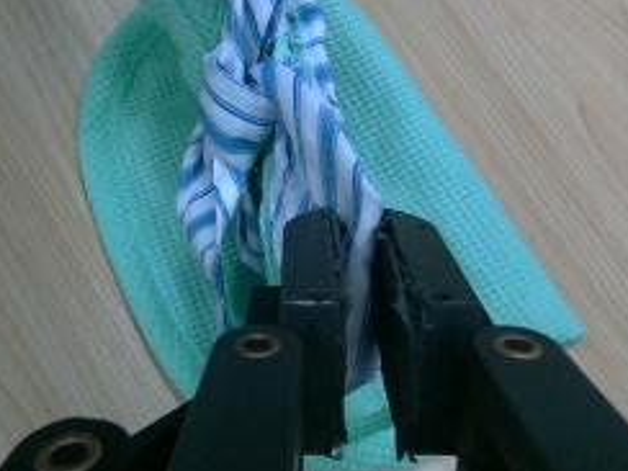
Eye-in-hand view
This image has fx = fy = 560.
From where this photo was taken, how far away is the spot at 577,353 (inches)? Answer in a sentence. The spot at 577,353 is at a depth of 7.0 in.
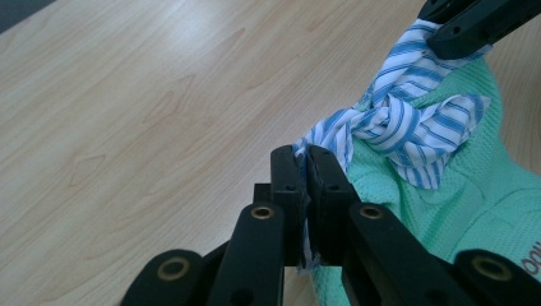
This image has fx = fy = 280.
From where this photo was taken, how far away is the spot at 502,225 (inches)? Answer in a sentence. The spot at 502,225 is at a depth of 7.2 in.
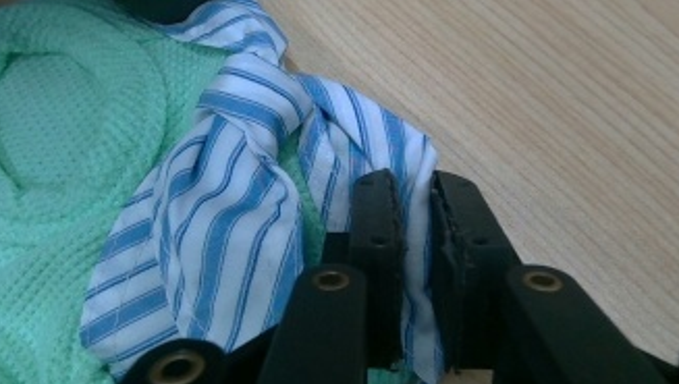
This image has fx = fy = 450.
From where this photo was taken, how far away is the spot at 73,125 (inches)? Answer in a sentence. The spot at 73,125 is at a depth of 5.1 in.
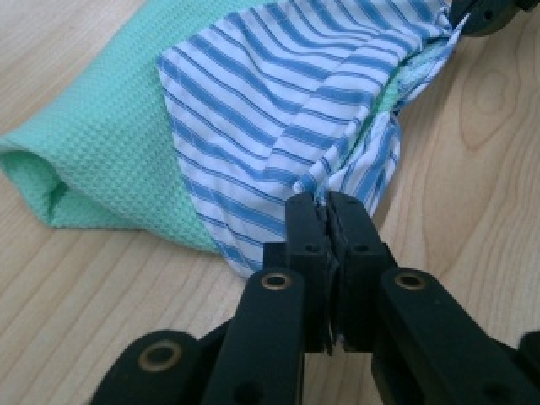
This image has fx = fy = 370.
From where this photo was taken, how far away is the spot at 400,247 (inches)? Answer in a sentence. The spot at 400,247 is at a depth of 4.9 in.
